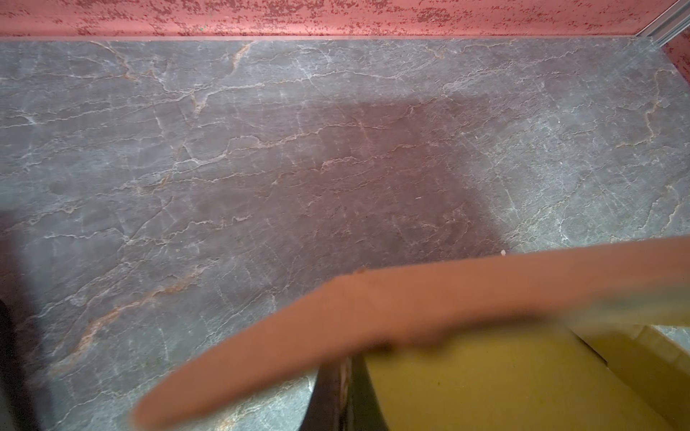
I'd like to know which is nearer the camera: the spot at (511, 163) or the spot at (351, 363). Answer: spot at (351, 363)
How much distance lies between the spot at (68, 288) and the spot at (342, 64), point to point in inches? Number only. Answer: 12.6
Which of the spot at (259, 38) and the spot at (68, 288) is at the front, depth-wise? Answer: spot at (68, 288)
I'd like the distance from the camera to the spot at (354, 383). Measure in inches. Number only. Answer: 2.8
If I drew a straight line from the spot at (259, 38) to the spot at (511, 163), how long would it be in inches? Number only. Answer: 12.9
